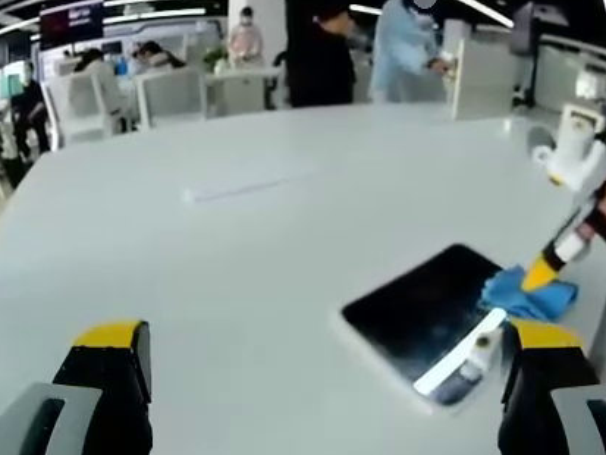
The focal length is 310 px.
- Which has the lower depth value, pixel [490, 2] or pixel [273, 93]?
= pixel [273, 93]
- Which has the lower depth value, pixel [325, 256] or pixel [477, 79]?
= pixel [325, 256]
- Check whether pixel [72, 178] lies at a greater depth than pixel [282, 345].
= Yes.
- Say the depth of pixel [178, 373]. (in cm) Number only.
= 25.5
